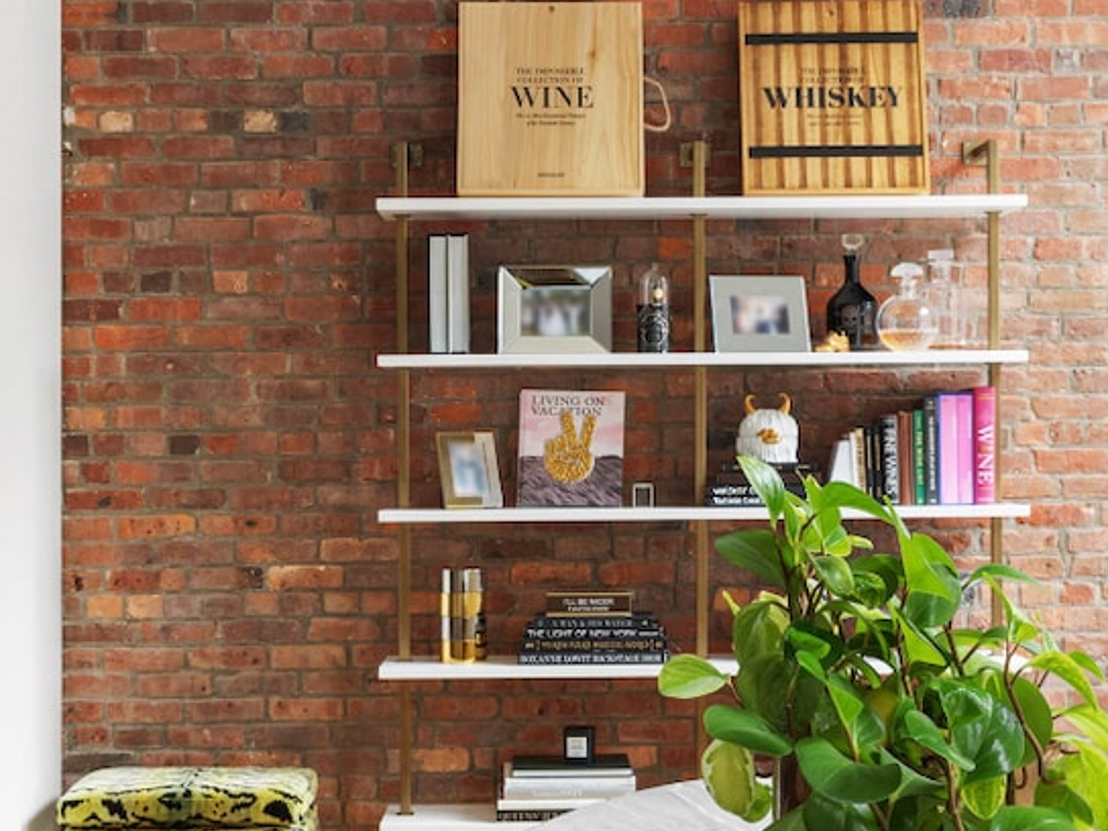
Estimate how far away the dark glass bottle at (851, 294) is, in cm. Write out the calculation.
Endpoints: (851, 234), (851, 351)
Real size ≈ 29.3 cm
Apparent size = 351 − 234 = 117 px
Focal length ≈ 1730 px
Depth = focal length × real size ÷ apparent size = 1730 × 29.3 ÷ 117 = 433.2 cm
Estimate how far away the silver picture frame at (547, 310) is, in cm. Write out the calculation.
Endpoints: (496, 310), (613, 310)
Real size ≈ 28.9 cm
Apparent size = 613 − 496 = 117 px
Depth = focal length × real size ÷ apparent size = 1730 × 28.9 ÷ 117 = 427.3 cm
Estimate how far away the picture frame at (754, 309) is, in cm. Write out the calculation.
Endpoints: (710, 313), (808, 313)
Real size ≈ 24.8 cm
Apparent size = 808 − 710 = 98 px
Depth = focal length × real size ÷ apparent size = 1730 × 24.8 ÷ 98 = 437.8 cm
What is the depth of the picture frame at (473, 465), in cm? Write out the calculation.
Endpoints: (469, 432), (469, 509)
Real size ≈ 19.3 cm
Apparent size = 509 − 432 = 77 px
Depth = focal length × real size ÷ apparent size = 1730 × 19.3 ÷ 77 = 433.6 cm
